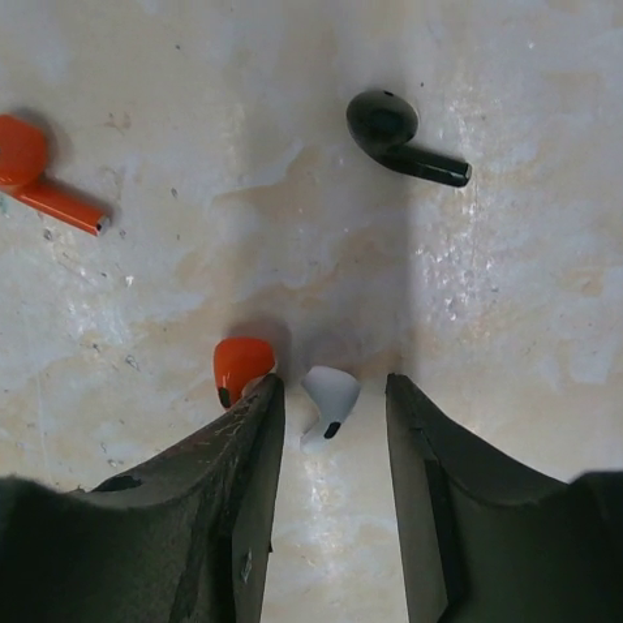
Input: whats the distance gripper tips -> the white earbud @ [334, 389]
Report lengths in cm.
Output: 0.2
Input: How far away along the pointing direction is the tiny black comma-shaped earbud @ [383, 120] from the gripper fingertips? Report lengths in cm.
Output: 1.8
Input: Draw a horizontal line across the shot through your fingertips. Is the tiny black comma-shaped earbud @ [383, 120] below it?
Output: no
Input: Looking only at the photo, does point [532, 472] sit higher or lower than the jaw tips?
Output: lower
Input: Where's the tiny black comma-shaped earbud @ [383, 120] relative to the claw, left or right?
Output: right
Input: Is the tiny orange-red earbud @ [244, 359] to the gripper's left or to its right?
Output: left
